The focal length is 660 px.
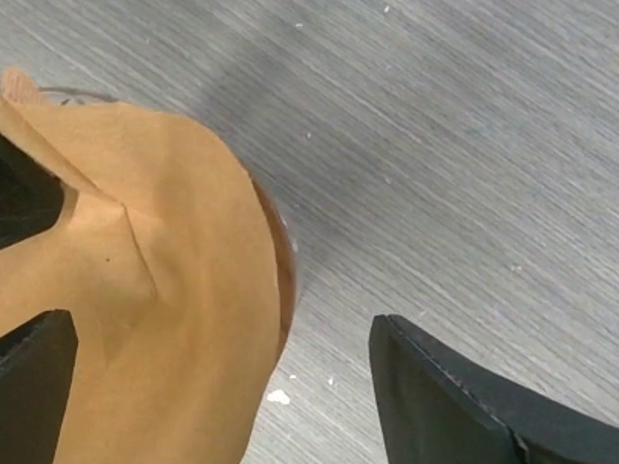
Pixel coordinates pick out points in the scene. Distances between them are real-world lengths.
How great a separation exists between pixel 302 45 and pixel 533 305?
16.7 centimetres

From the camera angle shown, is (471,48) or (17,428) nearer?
(17,428)

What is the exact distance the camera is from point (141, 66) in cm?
33.4

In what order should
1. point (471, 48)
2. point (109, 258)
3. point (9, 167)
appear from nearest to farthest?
point (9, 167) < point (109, 258) < point (471, 48)

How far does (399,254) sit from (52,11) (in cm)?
21.8

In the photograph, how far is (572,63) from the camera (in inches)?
12.70

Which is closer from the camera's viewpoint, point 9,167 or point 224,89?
point 9,167

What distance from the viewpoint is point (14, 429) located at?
0.345 ft

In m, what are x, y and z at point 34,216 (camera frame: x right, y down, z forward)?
(-0.067, -0.004, 0.155)

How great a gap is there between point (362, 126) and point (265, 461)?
174mm

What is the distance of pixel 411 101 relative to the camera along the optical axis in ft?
1.072

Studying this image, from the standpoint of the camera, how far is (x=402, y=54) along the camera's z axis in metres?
0.327

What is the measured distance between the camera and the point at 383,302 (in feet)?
1.077

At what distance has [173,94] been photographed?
333 mm

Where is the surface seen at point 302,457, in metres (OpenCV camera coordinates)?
(-0.004, 0.113, 0.331)

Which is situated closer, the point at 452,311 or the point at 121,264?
the point at 121,264

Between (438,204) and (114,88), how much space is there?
173 millimetres

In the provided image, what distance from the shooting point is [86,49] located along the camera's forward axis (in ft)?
1.101

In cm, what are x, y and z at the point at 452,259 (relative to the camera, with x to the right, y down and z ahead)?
(6.7, 1.3, 32.6)

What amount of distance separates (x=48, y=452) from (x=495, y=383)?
0.278 ft

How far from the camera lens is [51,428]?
0.126m

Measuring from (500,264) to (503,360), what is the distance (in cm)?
4.6

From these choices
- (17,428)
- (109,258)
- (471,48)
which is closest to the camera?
(17,428)
